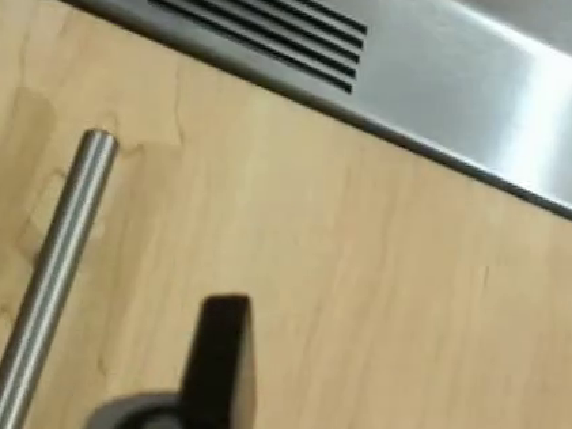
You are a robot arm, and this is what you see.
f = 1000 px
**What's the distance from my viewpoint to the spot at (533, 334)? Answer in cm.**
Around 38.3 cm.

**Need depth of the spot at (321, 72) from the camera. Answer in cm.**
Around 36.9 cm.

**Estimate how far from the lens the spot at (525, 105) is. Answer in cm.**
Around 40.1 cm.

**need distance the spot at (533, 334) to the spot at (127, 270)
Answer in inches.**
Around 6.3 in.

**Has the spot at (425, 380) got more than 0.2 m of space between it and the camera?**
Yes.

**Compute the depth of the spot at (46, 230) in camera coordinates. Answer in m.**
Around 0.320 m.

